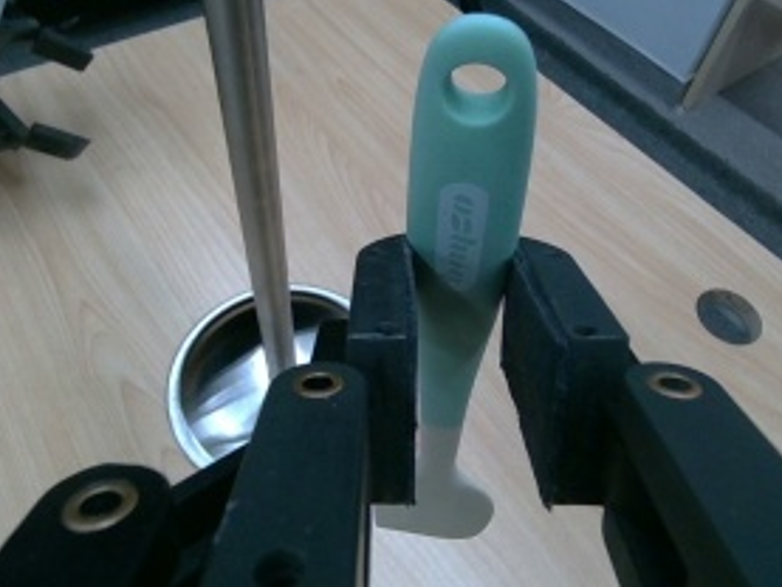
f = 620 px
Q1. To pick up the mint-green handle at (475,128), how wide is it across? Give it in millimeters. Roughly is fine. Just the number.
A1. 17

Q2. Compute the depth of the mint-green handle at (475,128) in camera coordinates. Give it in millimeters. Roughly is fine. Just the number.
A2. 85

